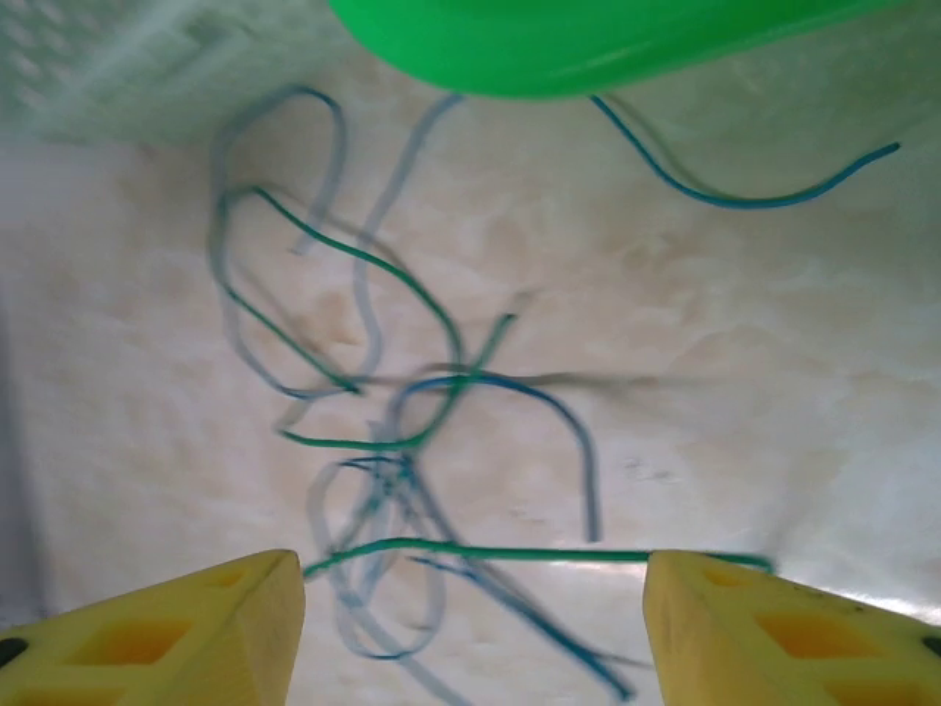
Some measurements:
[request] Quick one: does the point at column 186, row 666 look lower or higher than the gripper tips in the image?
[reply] lower
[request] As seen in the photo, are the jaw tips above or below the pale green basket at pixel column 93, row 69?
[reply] below
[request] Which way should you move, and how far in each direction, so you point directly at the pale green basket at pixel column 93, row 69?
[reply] 133 millimetres left, 77 millimetres up
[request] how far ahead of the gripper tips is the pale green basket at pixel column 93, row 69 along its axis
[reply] 157 millimetres
